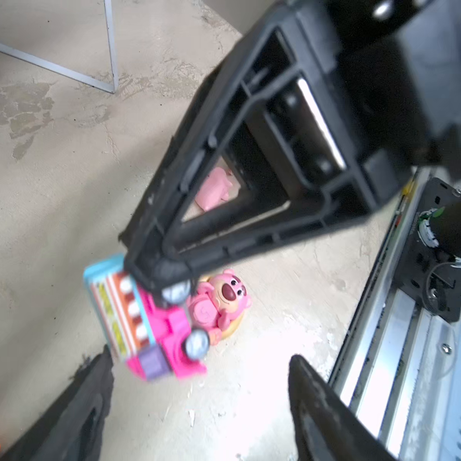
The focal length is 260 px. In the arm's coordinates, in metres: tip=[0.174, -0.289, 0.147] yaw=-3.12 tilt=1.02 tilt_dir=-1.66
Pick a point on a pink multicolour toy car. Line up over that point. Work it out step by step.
Pink multicolour toy car: pixel (153, 340)
Going straight down, the gripper lands at: (198, 371)
Gap right in the image ≈ -0.018 m
Gap up in the image ≈ 0.009 m
Image right, in the arm's axes = (cos(yaw), sin(yaw)) = (cos(-3.12), sin(-3.12)) = (-1.000, -0.022)
Image up, in the arm's axes = (-sin(yaw), cos(yaw)) = (0.022, -1.000)
Move = gap right * image right + gap up * image up = -0.018 * (-1.000, -0.022) + 0.009 * (0.022, -1.000) = (0.018, -0.009) m
Target = tip + move = (0.174, -0.289) + (0.018, -0.009) = (0.192, -0.298) m
Length of the move = sqrt(0.018^2 + (-0.009)^2) = 0.02012 m
Lined up before the move (within 0.02 m)? 0.02012 >= 0.02, so no
